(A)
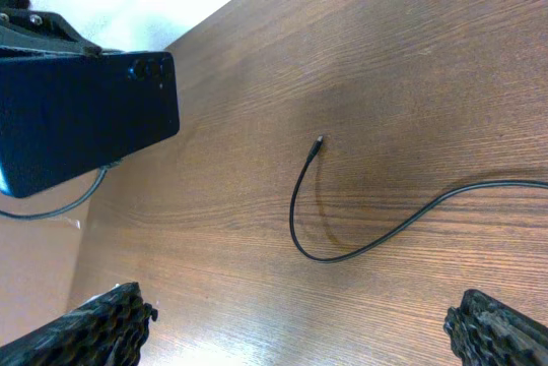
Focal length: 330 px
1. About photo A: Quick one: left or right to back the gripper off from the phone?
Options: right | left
right
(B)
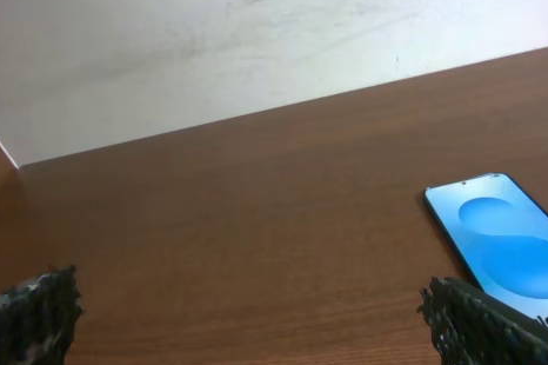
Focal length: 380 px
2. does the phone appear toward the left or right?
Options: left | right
right
